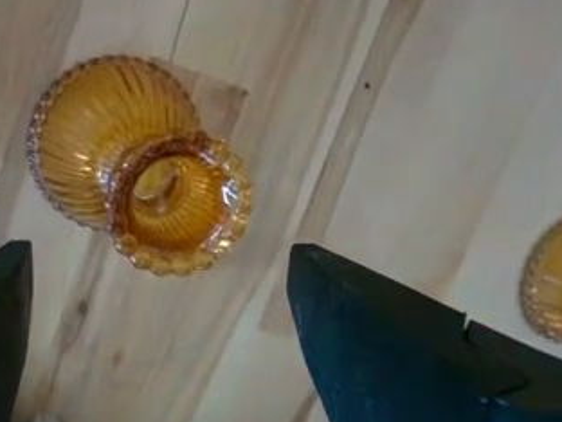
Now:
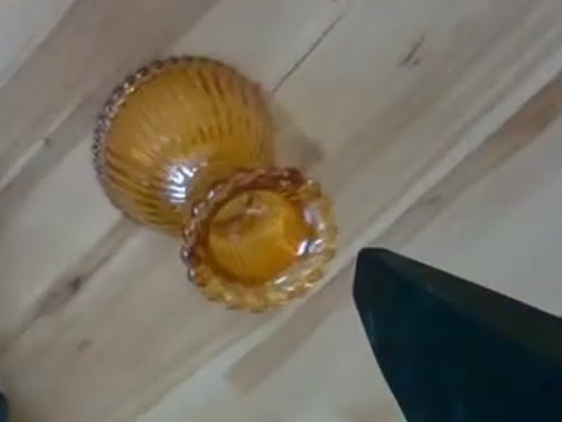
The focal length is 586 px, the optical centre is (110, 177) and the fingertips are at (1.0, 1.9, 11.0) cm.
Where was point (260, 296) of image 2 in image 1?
[205, 253]
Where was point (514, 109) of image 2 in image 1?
out of view
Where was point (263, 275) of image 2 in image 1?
[204, 231]
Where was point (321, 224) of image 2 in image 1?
[226, 165]
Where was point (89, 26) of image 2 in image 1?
out of view
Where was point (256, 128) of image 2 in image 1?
[166, 99]
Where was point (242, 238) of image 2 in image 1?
[173, 207]
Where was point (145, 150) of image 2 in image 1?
[73, 165]
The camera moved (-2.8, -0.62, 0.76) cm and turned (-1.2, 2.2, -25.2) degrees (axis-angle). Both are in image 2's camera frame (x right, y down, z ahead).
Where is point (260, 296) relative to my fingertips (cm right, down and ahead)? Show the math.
In image 1: (205, 253)
Lens distortion: small
Without the rotation = (205, 253) rotated by (1.2, -2.2, 25.2) degrees = (144, 269)
Shift in x = 144 - 260 = -116 px
Pixels from centre = 144 - 110 = 34 px
Depth = (focal length · move right - pixels from centre · move ahead) / shift = (586 · (-2.8) - 34 · 0.76) / (-116) = (-1640.8 - 25.84) / (-116) = -1666.64 / (-116) = 14.4 cm
Right of the camera = (x - centre x) · depth / focal length = (260 - 110) · 14.4 / 586 = 3.7 cm
Down from the camera = (y - centre y) · depth / focal length = (296 - 177) · 14.4 / 586 = 2.9 cm
From the fingertips = (right, down, depth) - fingertips = (3.7, 2.9, 14.4) - (1.0, 1.9, 11.0) = (2.7, 1.0, 3.4) cm
Is that point where the fingertips would close? no
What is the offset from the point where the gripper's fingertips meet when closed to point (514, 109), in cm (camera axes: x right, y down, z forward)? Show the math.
In image 1: out of view, so can't triangulate
Depth by eye ≈ 23.2 cm
Right of the camera ≈ 16.2 cm
Down from the camera ≈ -2.8 cm
From the fingertips = (right, down, depth) - fingertips = (16.2, -2.8, 23.2) - (1.0, 1.9, 11.0) = (15.2, -4.7, 12.2) cm
Is that point where the fingertips would close? no
